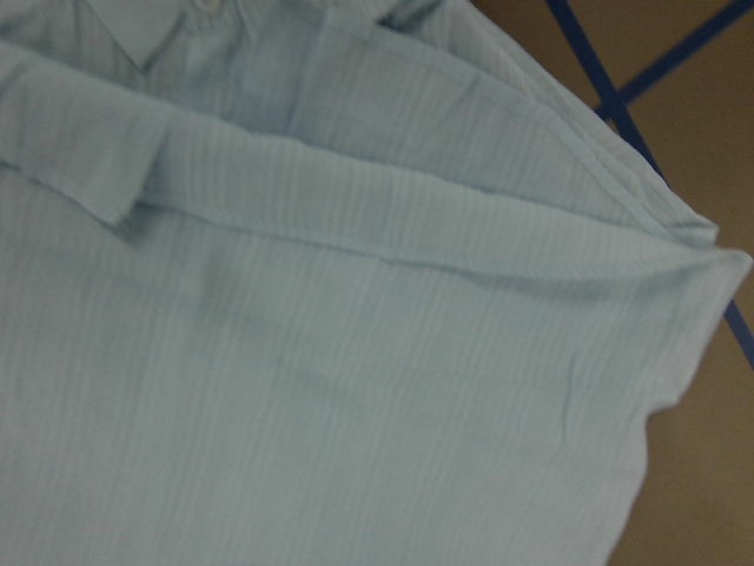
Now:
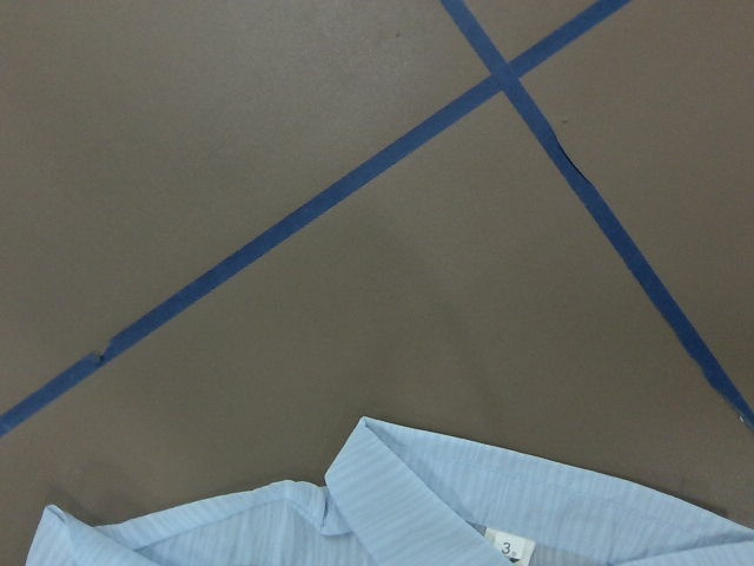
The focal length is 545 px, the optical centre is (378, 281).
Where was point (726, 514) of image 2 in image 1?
out of view
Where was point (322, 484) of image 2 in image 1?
out of view
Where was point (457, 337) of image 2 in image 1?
out of view
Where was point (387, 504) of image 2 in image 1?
out of view
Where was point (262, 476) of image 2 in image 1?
out of view
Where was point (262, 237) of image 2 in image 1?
out of view
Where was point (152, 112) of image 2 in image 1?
out of view
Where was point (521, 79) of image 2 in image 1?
out of view
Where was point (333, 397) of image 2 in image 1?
out of view
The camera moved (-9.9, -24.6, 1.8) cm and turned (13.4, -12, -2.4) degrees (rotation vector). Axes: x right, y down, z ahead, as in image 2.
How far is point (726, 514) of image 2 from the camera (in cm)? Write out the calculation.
In image 1: out of view, so can't triangulate
Depth by eye ≈ 27.3 cm
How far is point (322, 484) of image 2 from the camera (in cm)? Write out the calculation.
In image 1: out of view, so can't triangulate
Depth by eye ≈ 28.6 cm
